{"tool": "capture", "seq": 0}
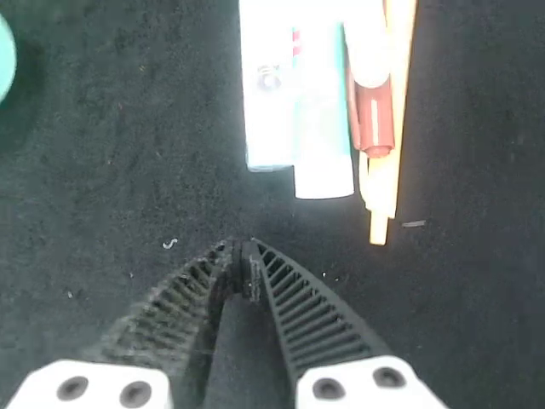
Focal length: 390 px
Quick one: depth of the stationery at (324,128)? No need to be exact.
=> It's about 13cm away.
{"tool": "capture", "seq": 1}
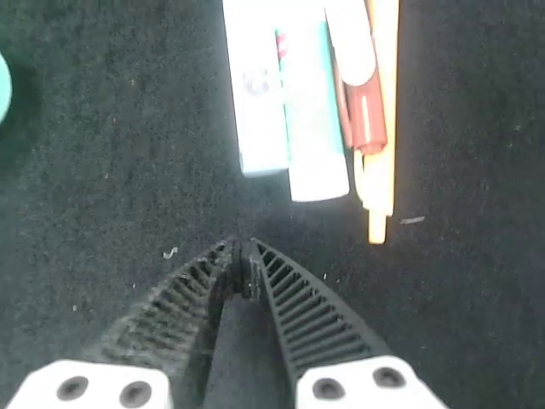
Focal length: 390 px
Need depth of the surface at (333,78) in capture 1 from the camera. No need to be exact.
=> Estimated at 14cm.
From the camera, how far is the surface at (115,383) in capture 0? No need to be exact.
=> 7cm or so.
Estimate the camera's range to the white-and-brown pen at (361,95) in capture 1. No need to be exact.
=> 14cm or so.
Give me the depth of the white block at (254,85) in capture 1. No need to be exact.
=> Roughly 14cm from the viewpoint.
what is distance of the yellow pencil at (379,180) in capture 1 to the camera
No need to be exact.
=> The yellow pencil at (379,180) in capture 1 sits about 14cm away.
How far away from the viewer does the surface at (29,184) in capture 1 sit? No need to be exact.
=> The surface at (29,184) in capture 1 sits about 14cm away.
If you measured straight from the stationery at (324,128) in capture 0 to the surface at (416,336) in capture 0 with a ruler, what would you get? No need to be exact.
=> ~8cm
